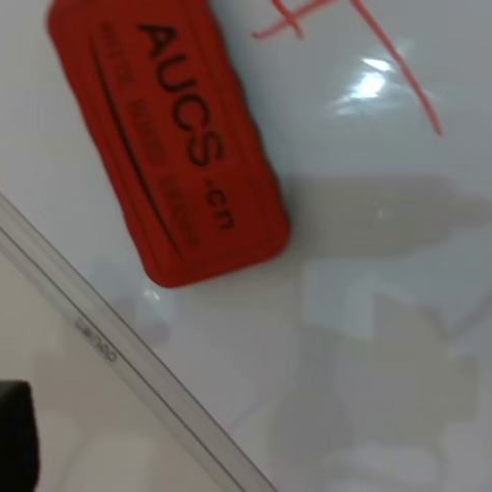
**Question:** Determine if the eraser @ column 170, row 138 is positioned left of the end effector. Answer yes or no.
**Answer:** Yes

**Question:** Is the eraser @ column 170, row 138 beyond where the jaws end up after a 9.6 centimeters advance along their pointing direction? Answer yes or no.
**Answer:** Yes

